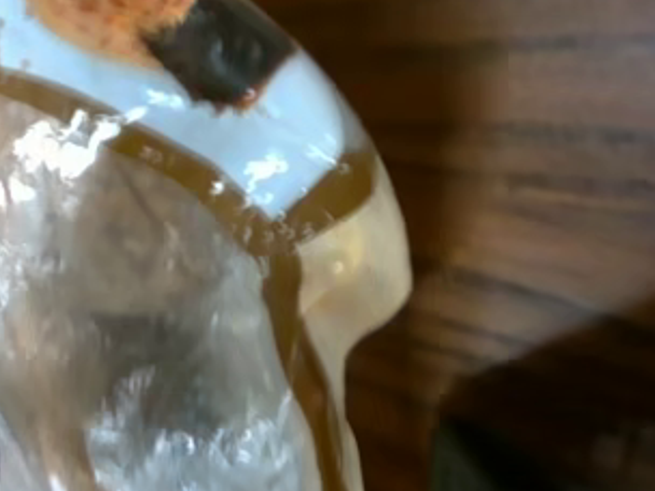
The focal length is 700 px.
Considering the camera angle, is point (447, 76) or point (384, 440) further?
point (384, 440)

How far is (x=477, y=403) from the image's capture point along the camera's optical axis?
0.317ft

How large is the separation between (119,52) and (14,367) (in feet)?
0.160

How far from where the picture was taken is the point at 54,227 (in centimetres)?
8.4

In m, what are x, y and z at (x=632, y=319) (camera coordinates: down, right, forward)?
(0.008, 0.032, 0.082)

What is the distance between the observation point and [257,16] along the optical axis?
0.235ft

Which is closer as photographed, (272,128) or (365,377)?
(272,128)

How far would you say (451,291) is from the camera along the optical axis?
92mm

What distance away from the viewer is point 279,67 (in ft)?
0.231

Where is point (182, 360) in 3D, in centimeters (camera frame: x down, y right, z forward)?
(1.5, -1.9, 8.8)

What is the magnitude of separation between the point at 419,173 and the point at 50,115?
0.045m

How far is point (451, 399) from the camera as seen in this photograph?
0.323 feet

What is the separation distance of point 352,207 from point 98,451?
5.4 cm

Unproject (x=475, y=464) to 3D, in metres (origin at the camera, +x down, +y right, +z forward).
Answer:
(0.025, 0.016, 0.085)

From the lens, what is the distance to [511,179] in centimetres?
8.2

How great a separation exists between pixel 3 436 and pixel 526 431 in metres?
0.076

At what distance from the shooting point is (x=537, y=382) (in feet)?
0.298

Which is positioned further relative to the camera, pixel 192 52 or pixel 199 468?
pixel 199 468

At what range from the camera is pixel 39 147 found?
0.258ft

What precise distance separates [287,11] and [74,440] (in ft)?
0.219
